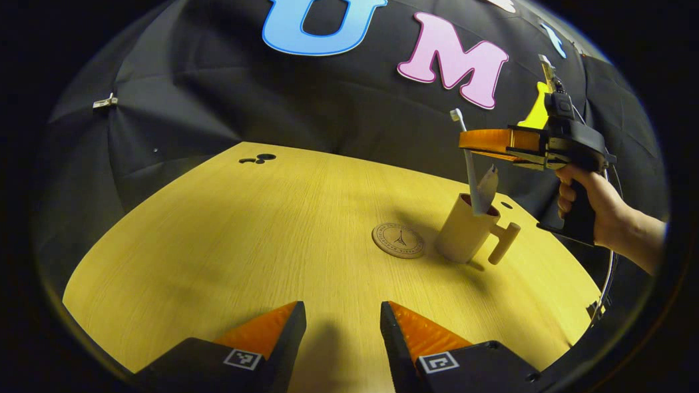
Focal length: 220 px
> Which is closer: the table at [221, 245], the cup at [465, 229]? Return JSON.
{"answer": "table"}
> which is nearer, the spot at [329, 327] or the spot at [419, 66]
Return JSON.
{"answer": "spot at [329, 327]"}
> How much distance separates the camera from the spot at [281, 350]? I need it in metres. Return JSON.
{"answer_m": 0.072}
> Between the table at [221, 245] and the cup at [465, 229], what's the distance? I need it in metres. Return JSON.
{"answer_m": 0.341}
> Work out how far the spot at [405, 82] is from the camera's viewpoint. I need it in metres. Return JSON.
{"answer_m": 0.516}
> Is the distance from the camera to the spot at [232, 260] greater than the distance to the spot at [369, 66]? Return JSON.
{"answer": false}
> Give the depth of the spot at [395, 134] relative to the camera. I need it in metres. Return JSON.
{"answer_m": 0.630}
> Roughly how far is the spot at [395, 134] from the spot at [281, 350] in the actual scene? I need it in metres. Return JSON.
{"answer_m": 0.658}
